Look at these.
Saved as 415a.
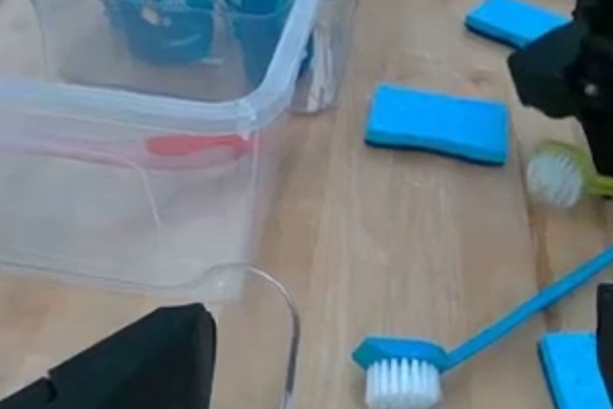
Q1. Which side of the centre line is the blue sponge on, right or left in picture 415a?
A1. Right.

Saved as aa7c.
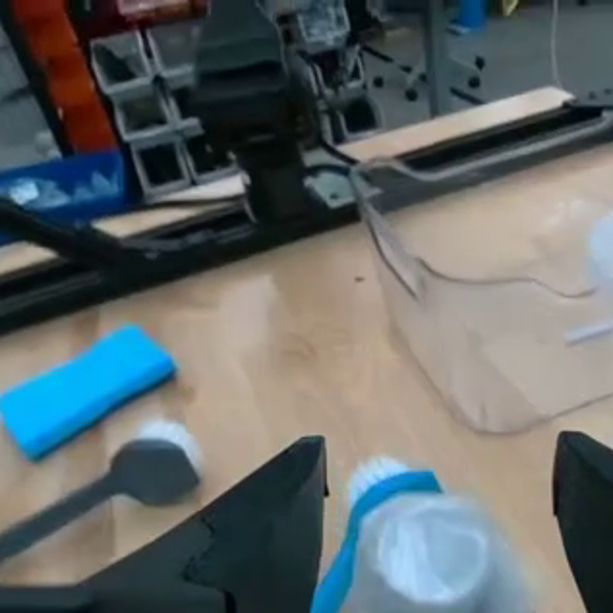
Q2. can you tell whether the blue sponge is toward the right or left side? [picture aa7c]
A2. Left.

